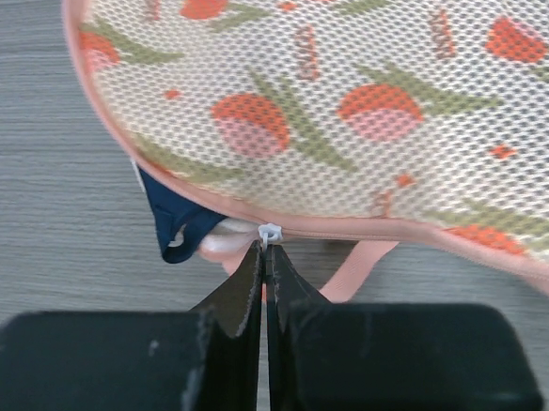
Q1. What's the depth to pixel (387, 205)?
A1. 0.128 meters

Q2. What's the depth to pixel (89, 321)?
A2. 0.034 meters

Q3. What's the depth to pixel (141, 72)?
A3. 0.150 meters

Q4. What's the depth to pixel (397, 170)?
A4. 0.129 meters

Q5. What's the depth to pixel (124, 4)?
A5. 0.159 meters

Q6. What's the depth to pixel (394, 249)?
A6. 0.197 meters

